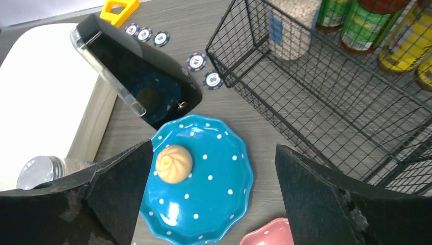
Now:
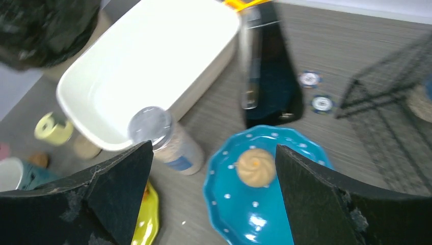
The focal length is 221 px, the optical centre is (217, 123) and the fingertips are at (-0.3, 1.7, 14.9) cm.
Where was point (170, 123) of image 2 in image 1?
[54, 168]
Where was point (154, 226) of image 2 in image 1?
out of view
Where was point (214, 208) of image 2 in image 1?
[153, 218]
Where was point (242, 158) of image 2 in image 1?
[157, 162]
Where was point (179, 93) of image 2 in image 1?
[74, 130]
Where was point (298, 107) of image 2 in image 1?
[194, 92]
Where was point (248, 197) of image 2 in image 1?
[179, 193]
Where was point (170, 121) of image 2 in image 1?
[56, 164]
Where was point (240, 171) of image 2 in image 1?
[159, 173]
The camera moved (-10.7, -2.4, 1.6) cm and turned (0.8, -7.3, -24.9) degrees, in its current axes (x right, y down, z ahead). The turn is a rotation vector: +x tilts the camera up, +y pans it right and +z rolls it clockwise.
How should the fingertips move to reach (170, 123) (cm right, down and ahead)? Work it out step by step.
Same point in image 1: (54, 168)
Lens distortion: small
Without the rotation = (54, 168) rotated by (-0.8, 7.3, 24.9) degrees = (89, 106)
Parallax in x = 89 - 170 = -81 px
Pixels from centre = 89 - 217 = -128 px
Depth = (focal length × move right - pixels from centre × move ahead) / parallax = (221 × (-10.7) - (-128) × 1.6) / (-81) = (-2364.7 - (-204.8)) / (-81) = -2159.9 / (-81) = 26.7 cm
Right of the camera = (x - centre x) × depth / focal length = (170 - 217) × 26.7 / 221 = -5.7 cm
Down from the camera = (y - centre y) × depth / focal length = (123 - 123) × 26.7 / 221 = 0.0 cm
Offset = (right, down, depth) - fingertips = (-5.7, 0.0, 26.7) - (-0.3, 1.7, 14.9) = (-5.4, -1.7, 11.8) cm
Between the fingers? no
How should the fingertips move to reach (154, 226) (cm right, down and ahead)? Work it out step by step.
Same point in image 1: out of view, so can't triangulate
Depth ≈ 34.1 cm
Right of the camera ≈ -9.8 cm
Down from the camera ≈ 16.1 cm
Offset = (right, down, depth) - fingertips = (-9.8, 16.1, 34.1) - (-0.3, 1.7, 14.9) = (-9.5, 14.4, 19.2) cm
Between the fingers? no
